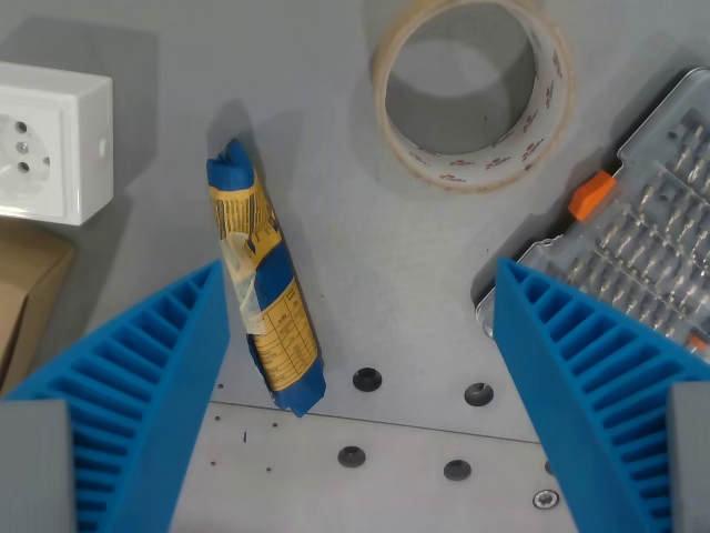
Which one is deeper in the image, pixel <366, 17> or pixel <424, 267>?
pixel <424, 267>
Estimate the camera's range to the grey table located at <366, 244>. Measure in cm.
approx. 37.3 cm
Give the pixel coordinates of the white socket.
<50, 139>
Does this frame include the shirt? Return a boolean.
false
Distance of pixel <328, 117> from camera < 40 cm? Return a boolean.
true
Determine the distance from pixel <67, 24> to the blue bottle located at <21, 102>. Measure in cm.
I don't see the blue bottle anywhere in the frame.
